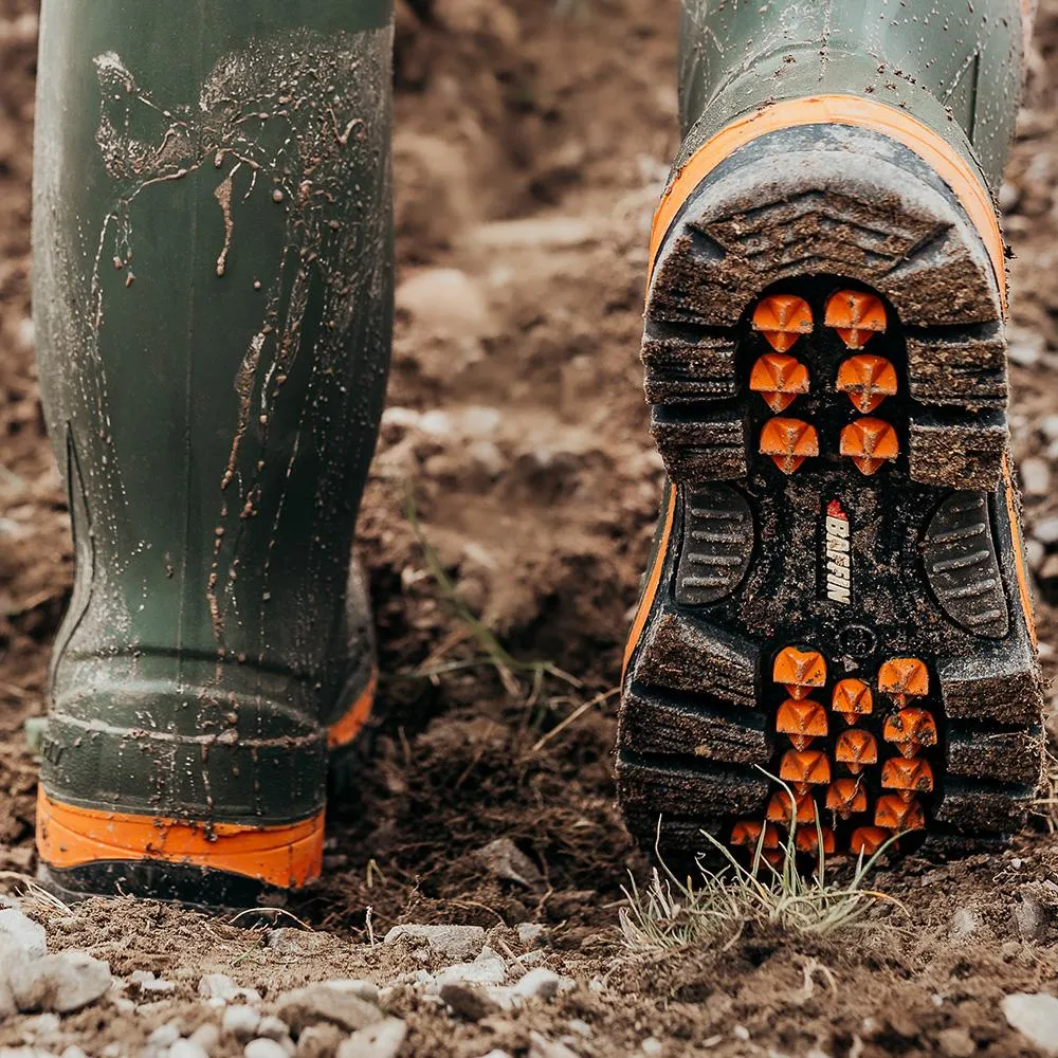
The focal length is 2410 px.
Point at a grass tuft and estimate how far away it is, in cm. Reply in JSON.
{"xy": [747, 900], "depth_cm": 70.9}
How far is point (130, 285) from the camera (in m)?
0.732
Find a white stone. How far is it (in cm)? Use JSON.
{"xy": [440, 940], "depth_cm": 72.5}
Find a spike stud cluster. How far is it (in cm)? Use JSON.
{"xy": [845, 758], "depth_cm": 73.0}
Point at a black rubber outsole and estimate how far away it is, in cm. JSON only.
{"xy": [782, 517], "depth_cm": 71.8}
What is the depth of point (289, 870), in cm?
78.2
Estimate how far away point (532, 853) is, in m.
0.832
